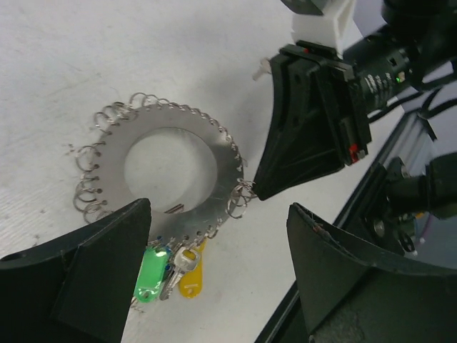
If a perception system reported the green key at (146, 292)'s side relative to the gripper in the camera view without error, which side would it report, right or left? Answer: left
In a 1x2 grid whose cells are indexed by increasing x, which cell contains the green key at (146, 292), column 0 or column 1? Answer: column 0
